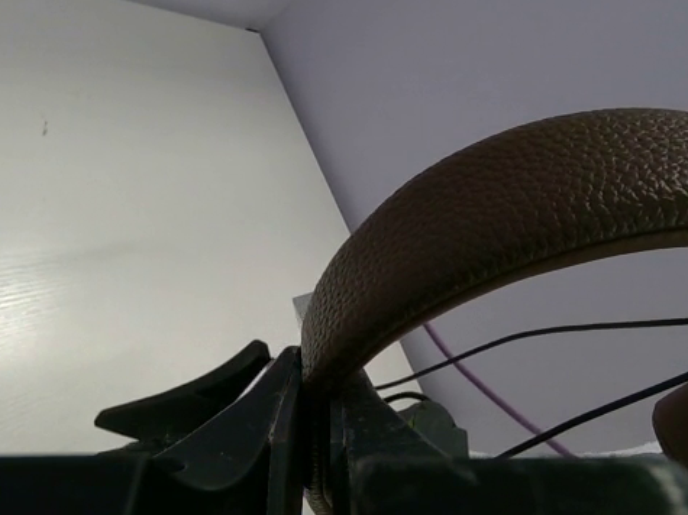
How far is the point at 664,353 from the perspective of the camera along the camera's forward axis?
734 mm

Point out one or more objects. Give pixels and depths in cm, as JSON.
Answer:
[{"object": "brown headband", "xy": [526, 188], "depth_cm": 9.3}]

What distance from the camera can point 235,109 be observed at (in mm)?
830

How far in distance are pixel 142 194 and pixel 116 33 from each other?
0.22 m

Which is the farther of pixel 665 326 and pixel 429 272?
pixel 665 326

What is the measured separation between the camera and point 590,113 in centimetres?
10.0

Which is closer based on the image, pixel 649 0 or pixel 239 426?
pixel 239 426

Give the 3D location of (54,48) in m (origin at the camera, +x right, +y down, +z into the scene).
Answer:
(-0.313, -0.225, 0.623)

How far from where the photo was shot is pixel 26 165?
539mm

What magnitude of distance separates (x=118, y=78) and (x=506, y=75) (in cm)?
49.9

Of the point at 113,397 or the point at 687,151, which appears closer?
the point at 687,151

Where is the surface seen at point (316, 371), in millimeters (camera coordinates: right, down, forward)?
(-5, 22, 107)

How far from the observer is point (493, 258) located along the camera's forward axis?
0.09 m

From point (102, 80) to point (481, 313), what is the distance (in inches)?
23.59

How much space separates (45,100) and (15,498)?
646mm

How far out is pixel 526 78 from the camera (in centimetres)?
77.3

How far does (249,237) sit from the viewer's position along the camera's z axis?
742mm

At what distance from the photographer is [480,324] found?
0.86 meters
